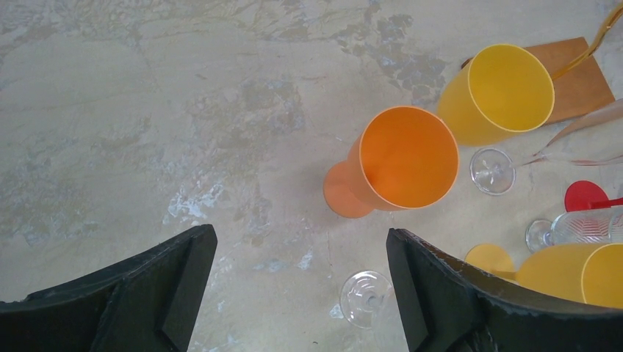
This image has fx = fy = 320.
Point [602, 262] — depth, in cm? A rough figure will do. 29 centimetres
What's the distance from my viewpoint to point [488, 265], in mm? 412 millimetres
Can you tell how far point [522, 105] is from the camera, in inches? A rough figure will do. 12 inches
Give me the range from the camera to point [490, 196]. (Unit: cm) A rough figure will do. 43 centimetres
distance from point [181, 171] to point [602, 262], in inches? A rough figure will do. 17 inches
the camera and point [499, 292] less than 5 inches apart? yes
